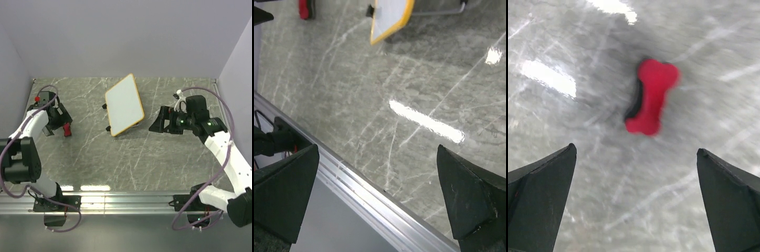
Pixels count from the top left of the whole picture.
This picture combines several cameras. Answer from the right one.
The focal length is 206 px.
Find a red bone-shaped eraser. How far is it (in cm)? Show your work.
Pixel: (650, 96)
Endpoints: (642, 133), (661, 62)
Span in pixels = √((661 - 642)² + (133 - 62)²) = 73 px
Real span ≈ 6.9 cm
Distance = focal length × real span / span in pixels = 206 × 6.9 / 73 = 19.5 cm
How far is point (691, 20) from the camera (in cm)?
18.5
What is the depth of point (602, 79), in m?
0.197
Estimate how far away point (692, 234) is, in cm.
31.7
